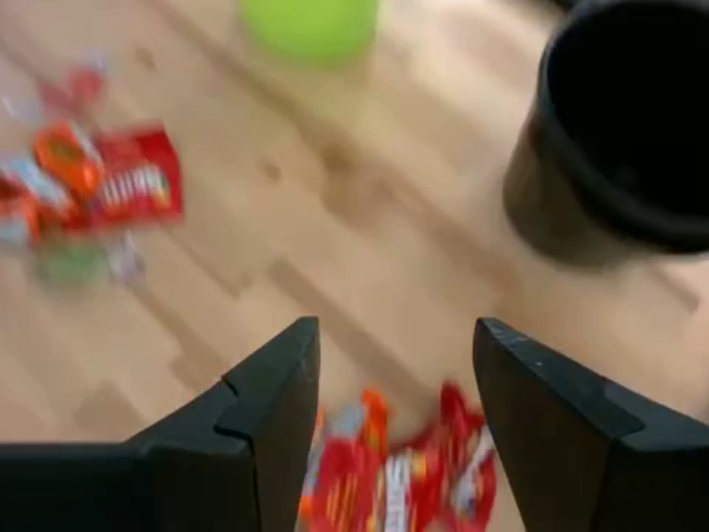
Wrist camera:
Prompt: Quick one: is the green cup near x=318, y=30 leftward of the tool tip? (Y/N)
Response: Y

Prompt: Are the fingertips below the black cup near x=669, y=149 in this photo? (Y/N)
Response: Y

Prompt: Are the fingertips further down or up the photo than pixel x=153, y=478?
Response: up

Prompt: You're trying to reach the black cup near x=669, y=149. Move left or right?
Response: right

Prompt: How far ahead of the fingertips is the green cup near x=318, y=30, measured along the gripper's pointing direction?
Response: 11.2 in

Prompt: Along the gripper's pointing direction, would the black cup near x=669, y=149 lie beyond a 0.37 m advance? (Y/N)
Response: N

